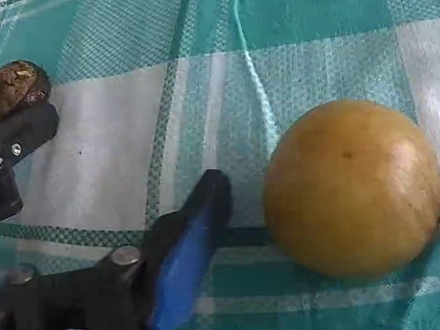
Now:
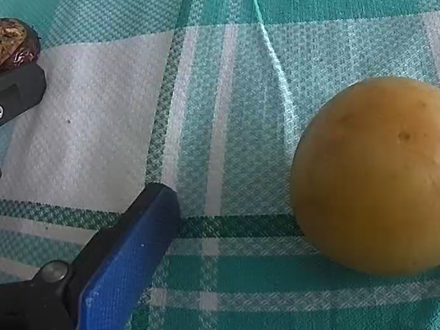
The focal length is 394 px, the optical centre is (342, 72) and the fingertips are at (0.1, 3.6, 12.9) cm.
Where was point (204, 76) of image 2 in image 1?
[195, 103]
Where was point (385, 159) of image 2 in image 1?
[328, 177]
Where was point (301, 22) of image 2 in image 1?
[281, 45]
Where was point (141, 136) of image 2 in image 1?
[142, 161]
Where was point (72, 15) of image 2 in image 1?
[77, 52]
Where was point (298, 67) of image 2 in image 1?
[279, 90]
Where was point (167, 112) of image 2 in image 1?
[164, 138]
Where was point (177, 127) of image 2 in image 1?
[172, 151]
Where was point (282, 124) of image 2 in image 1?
[265, 143]
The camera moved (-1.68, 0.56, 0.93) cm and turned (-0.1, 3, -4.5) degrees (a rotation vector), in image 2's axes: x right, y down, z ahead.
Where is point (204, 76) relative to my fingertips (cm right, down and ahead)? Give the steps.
Same point in image 1: (195, 103)
Lens distortion: too large to triangulate
Depth ≈ 13.6 cm
Right of the camera ≈ -5.0 cm
Down from the camera ≈ 0.2 cm
Offset = (right, down, depth) − fingertips = (-5.0, 0.2, 13.6) − (0.1, 3.6, 12.9) = (-5.1, -3.4, 0.7) cm
Between the fingers? no
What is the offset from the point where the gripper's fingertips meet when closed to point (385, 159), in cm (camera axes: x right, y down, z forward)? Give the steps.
Same point in image 1: (328, 177)
Lens distortion: small
With the camera's turn undone = (328, 177) rotated by (0.1, -3, 4.5) degrees = (299, 174)
Disparity in x = 299 − 385 = -86 px
Pixels from centre = 299 − 342 = -43 px
Depth = (focal length × move right − pixels from centre × move ahead) / disparity = (394 × (-1.68) − (-43) × 0.93) / (-86) = (-661.92 − (-39.99)) / (-86) = -621.93 / (-86) = 7.2 cm
Right of the camera = (x − centre x) × depth / focal length = (385 − 342) × 7.2 / 394 = 0.8 cm
Down from the camera = (y − centre y) × depth / focal length = (159 − 72) × 7.2 / 394 = 1.6 cm
Offset = (right, down, depth) − fingertips = (0.8, 1.6, 7.2) − (0.1, 3.6, 12.9) = (0.7, -2.0, -5.7) cm
Between the fingers? no
